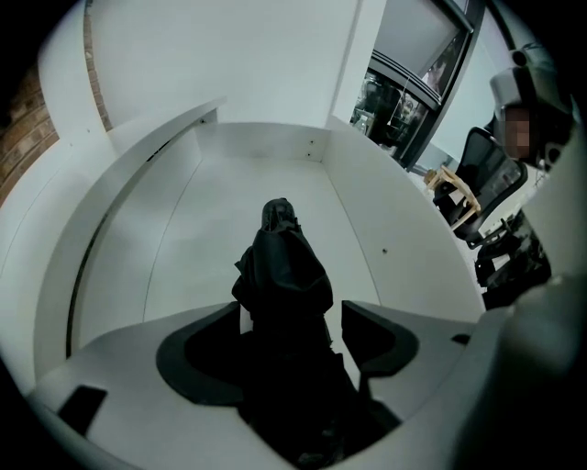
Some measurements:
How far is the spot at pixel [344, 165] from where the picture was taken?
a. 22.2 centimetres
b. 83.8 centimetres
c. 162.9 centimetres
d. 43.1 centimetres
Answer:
a
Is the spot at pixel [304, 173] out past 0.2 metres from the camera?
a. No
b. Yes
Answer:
b
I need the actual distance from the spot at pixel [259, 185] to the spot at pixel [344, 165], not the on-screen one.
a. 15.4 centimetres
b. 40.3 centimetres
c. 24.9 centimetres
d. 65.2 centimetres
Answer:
a
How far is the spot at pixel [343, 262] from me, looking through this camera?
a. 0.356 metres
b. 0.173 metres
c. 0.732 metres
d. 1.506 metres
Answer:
b
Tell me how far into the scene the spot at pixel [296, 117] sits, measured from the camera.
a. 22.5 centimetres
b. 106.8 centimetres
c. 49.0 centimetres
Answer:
c
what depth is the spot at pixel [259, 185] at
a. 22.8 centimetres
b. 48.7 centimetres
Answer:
a
